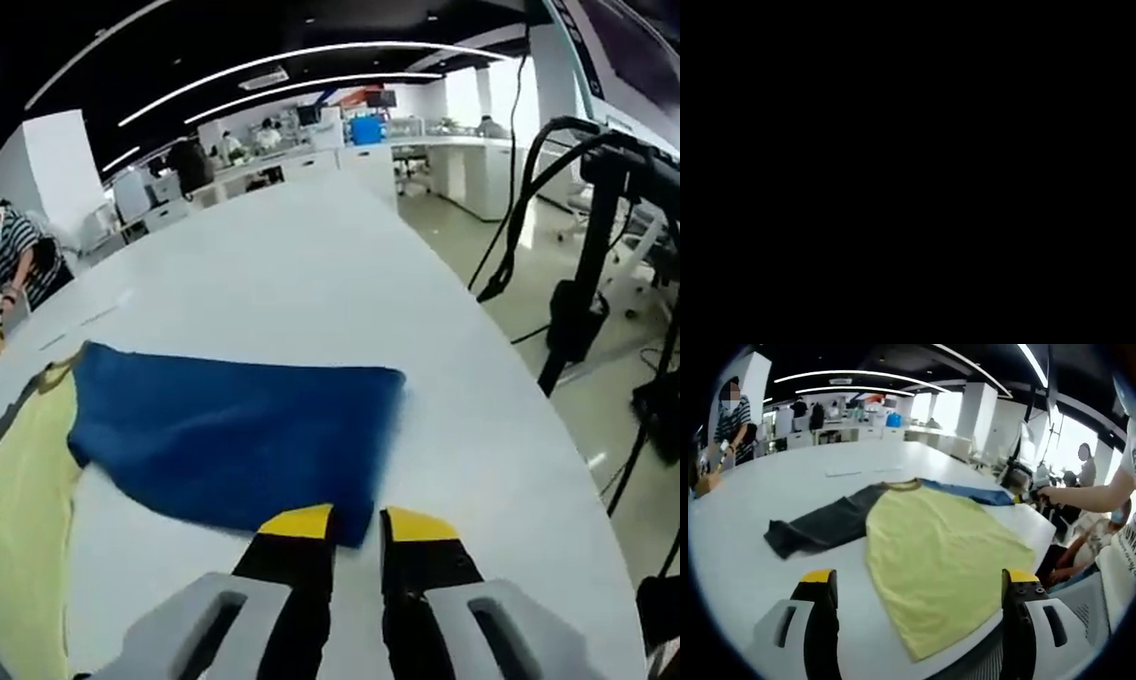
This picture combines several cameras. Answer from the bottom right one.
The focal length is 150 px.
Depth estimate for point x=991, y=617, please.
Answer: 0.17 m
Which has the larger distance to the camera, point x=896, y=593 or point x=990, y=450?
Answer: point x=990, y=450
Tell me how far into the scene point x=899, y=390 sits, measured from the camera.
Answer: 5.08 m
